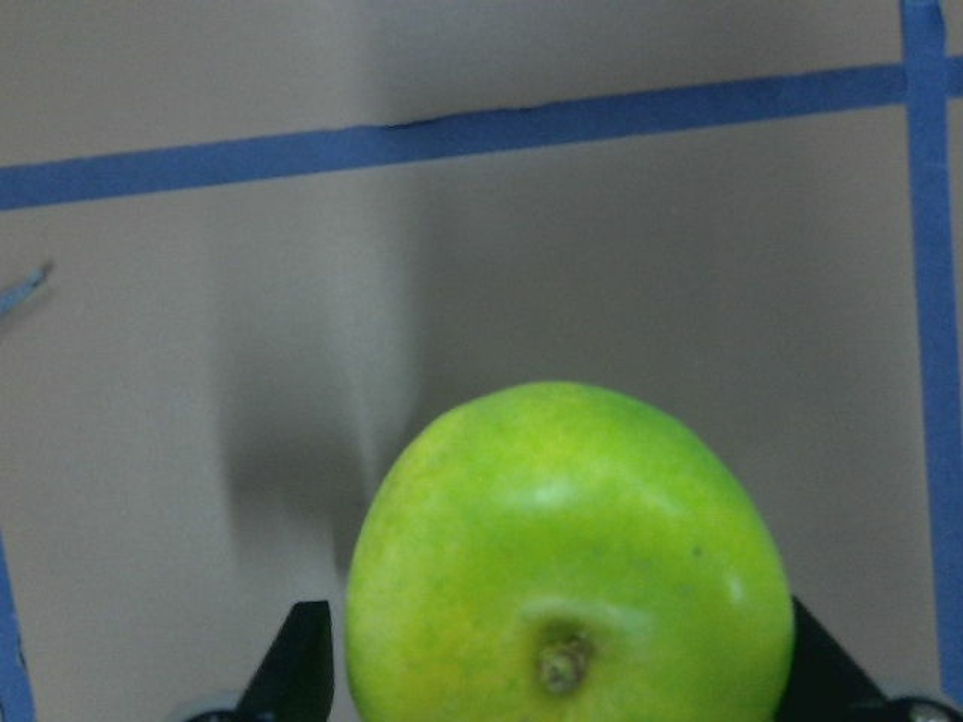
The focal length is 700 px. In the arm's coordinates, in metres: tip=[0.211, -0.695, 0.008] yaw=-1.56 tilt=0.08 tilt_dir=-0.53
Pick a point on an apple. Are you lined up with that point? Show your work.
Apple: at (568, 566)
Spot straight below the gripper: (539, 614)
Error right in the picture: about 0.001 m
Error up in the picture: about 0.024 m
Picture right, in the arm's axes = (cos(yaw), sin(yaw)) = (cos(-1.56), sin(-1.56)) = (0.011, -1.000)
Picture up, in the arm's axes = (-sin(yaw), cos(yaw)) = (1.000, 0.011)
Move = error right * picture right + error up * picture up = 0.001 * (0.011, -1.000) + 0.024 * (1.000, 0.011) = (0.024, -0.001) m
Target = tip + move = (0.211, -0.695) + (0.024, -0.001) = (0.235, -0.696) m
Distance to move = sqrt(0.024^2 + (-0.001)^2) = 0.024 m
Lined up (within 0.02 m)? 0.024 >= 0.02, so no
